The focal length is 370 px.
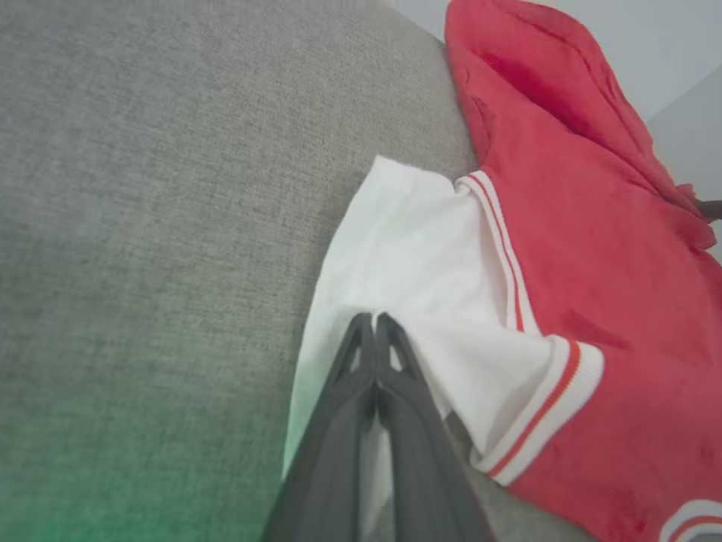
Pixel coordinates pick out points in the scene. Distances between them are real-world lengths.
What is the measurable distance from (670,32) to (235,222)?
0.662 metres

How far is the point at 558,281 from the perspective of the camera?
164 millimetres

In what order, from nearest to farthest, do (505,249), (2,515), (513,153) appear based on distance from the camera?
(2,515), (505,249), (513,153)

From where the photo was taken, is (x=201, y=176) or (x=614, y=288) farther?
(x=614, y=288)

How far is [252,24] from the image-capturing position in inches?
6.13

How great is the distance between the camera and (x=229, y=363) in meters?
0.094

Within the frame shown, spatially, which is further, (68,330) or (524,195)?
(524,195)

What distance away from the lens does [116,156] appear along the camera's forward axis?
102 millimetres

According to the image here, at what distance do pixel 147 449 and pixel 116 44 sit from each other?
4.81 inches

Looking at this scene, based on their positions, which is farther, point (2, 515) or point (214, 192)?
point (214, 192)

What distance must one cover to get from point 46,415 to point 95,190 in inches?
2.11

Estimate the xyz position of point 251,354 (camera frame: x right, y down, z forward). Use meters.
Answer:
(-0.028, 0.021, 0.097)

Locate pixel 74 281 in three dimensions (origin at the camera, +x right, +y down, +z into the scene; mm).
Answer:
(-65, 2, 86)

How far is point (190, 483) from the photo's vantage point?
81 millimetres

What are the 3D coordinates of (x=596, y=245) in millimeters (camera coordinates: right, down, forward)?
(131, -14, 198)

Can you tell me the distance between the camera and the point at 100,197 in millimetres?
96

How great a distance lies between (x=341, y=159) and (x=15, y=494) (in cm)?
12.5

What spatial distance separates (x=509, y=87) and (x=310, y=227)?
0.200 m

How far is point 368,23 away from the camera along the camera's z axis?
213mm

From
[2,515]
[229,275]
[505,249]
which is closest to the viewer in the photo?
[2,515]

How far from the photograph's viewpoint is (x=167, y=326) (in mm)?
91

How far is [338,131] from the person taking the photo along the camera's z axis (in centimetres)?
14.9

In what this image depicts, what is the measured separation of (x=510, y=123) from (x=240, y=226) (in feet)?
0.578
